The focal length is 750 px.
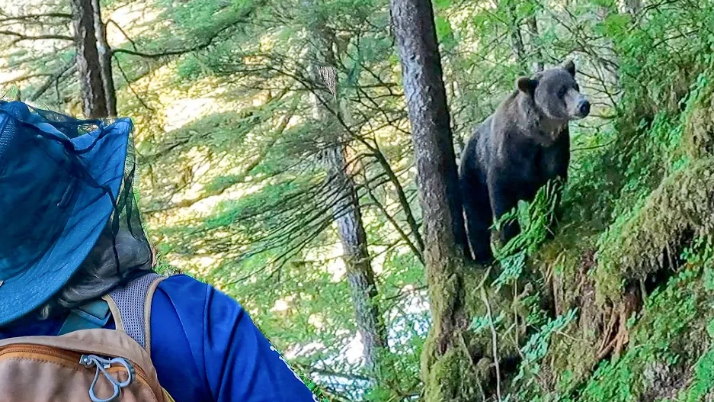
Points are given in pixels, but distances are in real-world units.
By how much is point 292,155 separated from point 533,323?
4.15 m

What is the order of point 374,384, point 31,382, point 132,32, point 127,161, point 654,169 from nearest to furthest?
point 31,382 → point 127,161 → point 654,169 → point 374,384 → point 132,32

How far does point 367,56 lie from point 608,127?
294 cm

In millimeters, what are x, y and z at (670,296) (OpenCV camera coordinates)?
(1699, 516, 3978)

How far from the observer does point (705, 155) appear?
13.4 feet

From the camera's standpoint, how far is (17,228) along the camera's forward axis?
1.42m

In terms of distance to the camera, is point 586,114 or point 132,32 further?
point 132,32

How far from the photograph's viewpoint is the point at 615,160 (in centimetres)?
512

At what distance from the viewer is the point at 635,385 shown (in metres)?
3.89

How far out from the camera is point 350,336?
9.60m

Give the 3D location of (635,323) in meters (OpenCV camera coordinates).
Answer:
(1.56, 0.69, 4.13)

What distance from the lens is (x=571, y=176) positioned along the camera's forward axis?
226 inches

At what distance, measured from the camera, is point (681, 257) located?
4.03 m

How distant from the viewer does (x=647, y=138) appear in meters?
4.87

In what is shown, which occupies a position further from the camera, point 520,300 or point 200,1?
point 200,1

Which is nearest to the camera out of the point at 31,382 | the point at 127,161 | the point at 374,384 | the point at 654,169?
the point at 31,382

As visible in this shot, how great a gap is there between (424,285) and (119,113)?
4106 mm

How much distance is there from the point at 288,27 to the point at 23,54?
12.4 ft

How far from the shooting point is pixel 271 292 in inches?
386

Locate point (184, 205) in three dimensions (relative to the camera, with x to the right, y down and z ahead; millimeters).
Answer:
(-2179, 55, 9641)

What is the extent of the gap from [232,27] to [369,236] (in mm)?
5272

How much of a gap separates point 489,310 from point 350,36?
4.17 metres

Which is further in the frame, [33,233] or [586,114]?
[586,114]
